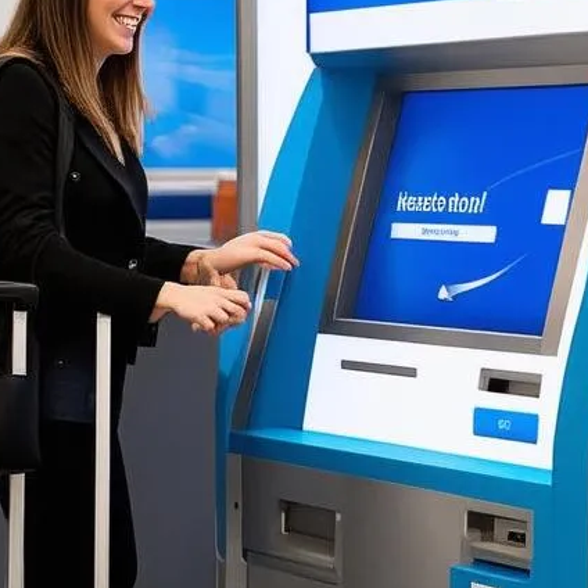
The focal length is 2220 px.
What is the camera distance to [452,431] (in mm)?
2994

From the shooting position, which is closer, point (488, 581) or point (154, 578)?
point (488, 581)

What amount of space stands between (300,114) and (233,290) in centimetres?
33

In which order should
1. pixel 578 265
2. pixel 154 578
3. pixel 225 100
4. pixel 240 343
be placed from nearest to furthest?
pixel 578 265, pixel 240 343, pixel 154 578, pixel 225 100

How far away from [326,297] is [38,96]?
1.68 ft

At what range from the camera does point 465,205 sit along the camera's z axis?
307 cm

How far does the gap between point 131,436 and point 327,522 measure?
211 centimetres

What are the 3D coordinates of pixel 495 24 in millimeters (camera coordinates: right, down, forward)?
(261, -348, 2887)

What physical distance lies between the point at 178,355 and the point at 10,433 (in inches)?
92.6

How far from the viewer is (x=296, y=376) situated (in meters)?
3.32

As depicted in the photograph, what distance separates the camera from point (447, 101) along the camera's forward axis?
3169 mm

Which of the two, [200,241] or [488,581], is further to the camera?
[200,241]

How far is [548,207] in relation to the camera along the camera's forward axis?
290 centimetres

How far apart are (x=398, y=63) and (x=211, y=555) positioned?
2432 millimetres

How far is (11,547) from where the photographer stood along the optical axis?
312 centimetres

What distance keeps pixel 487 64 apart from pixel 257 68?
0.48 m

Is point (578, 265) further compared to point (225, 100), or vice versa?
point (225, 100)

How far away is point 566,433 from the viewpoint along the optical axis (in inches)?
107

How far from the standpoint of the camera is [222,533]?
3.46 metres

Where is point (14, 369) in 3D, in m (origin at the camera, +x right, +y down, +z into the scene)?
(-0.37, 0.10, 2.99)

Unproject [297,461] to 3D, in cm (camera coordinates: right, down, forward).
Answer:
(0, 24, 324)

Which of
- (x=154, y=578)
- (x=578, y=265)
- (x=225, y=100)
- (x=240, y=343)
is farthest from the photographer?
(x=225, y=100)

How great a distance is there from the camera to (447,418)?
3.01m
